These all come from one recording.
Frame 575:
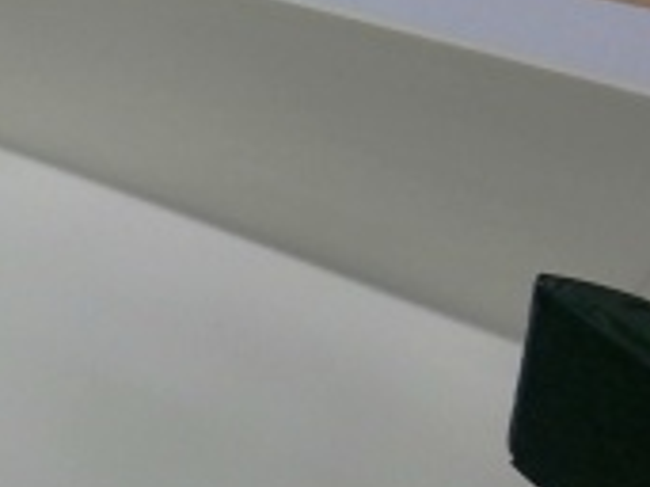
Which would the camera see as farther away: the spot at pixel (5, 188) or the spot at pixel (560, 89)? the spot at pixel (5, 188)
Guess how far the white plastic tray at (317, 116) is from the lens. 24.5 cm
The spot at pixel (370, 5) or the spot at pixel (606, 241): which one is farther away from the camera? the spot at pixel (370, 5)
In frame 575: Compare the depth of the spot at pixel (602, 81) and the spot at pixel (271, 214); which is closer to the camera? the spot at pixel (602, 81)
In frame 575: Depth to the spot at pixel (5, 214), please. 26.6 cm
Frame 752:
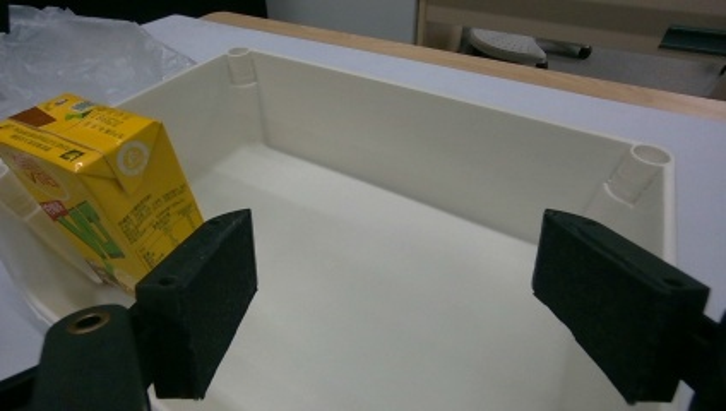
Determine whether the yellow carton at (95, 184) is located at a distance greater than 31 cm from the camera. no
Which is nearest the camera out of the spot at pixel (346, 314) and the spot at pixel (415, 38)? the spot at pixel (346, 314)
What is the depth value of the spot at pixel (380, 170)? 27.6 cm
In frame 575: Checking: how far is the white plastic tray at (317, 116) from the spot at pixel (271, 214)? 3.8 cm
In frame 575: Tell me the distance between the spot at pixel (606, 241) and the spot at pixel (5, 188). 18.7 cm
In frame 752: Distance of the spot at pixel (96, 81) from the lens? 30.2 cm
